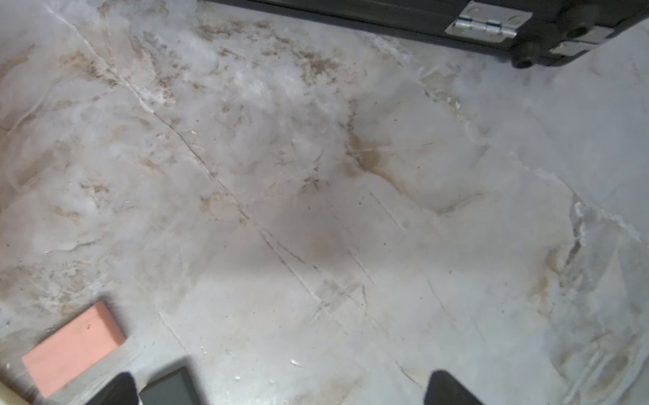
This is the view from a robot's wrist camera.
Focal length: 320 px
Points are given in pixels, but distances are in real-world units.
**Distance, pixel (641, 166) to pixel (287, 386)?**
9.8 inches.

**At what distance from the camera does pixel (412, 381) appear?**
7.4 inches.

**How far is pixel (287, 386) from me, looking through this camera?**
6.9 inches.

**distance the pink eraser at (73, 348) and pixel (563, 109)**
12.2 inches.

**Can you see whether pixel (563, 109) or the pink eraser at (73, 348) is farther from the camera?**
Pixel (563, 109).

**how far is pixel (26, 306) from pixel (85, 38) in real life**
5.8 inches.

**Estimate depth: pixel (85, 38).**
6.7 inches.

